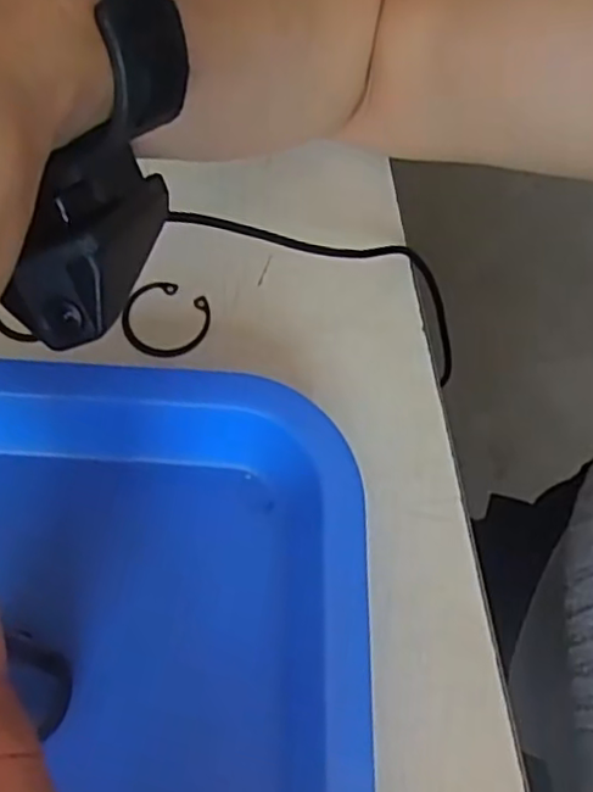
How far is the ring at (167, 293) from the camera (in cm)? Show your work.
Endpoints: (120, 321), (211, 321)
Physical span ≈ 3.8 cm
Apparent span = 211 - 120 = 91 px
Focal length ≈ 780 px
Distance = focal length · physical span / apparent span = 780 · 3.8 / 91 = 32.6 cm
